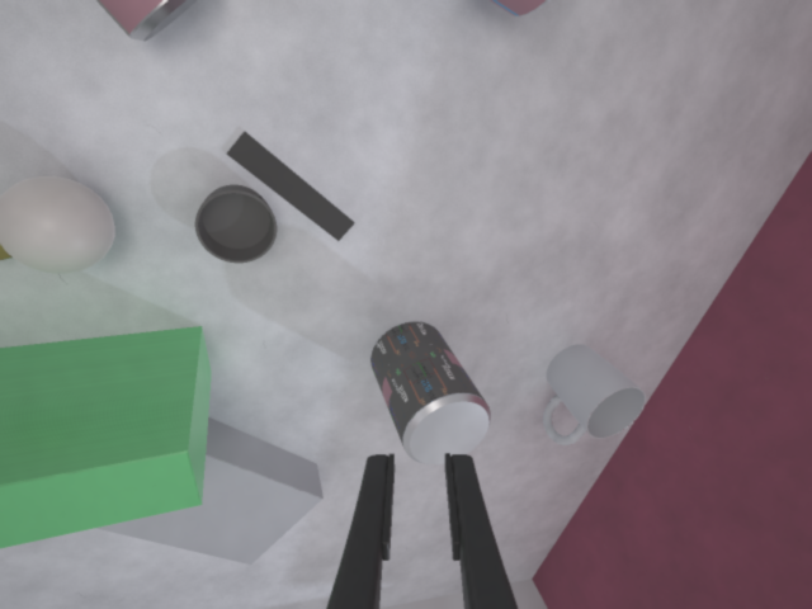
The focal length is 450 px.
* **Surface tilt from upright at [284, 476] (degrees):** 1°
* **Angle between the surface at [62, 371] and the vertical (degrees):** 0°
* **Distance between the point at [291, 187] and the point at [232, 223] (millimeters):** 49 mm
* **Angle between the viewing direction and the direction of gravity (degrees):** 36°
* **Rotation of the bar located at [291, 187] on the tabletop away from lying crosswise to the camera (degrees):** 46°
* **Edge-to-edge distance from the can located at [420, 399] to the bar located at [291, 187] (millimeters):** 100 mm
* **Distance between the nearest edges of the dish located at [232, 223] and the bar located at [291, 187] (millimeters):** 8 mm
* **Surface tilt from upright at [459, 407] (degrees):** 88°
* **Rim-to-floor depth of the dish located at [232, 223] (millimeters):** 17 mm
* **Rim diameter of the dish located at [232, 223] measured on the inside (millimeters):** 49 mm
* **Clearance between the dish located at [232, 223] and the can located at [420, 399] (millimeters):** 136 mm
